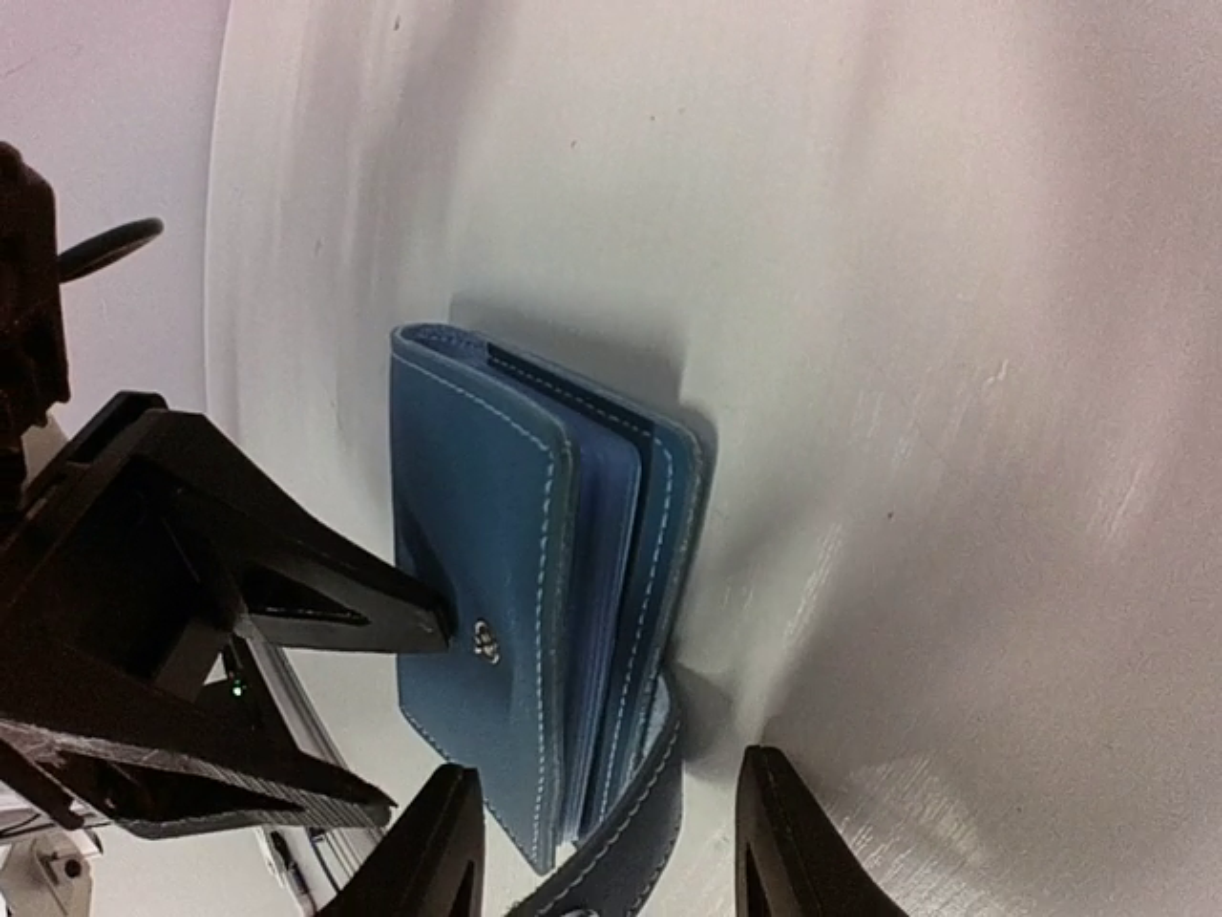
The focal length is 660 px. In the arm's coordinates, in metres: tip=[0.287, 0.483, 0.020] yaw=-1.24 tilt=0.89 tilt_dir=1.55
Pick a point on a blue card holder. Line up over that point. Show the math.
Blue card holder: pixel (548, 497)
Going straight down, the gripper lands at: (679, 744)
Gap right in the picture ≈ -0.011 m
Gap up in the picture ≈ 0.046 m
Picture right, in the arm's axes = (cos(yaw), sin(yaw)) = (cos(-1.24), sin(-1.24)) = (0.325, -0.946)
Picture up, in the arm's axes = (-sin(yaw), cos(yaw)) = (0.946, 0.325)
Move = gap right × picture right + gap up × picture up = -0.011 × (0.325, -0.946) + 0.046 × (0.946, 0.325) = (0.040, 0.025) m
Target = tip + move = (0.287, 0.483) + (0.040, 0.025) = (0.327, 0.508) m
Length of the move = √(0.040² + 0.025²) = 0.047 m
Lined up to begin with (within 0.02 m)? 0.047 ≥ 0.02, so no
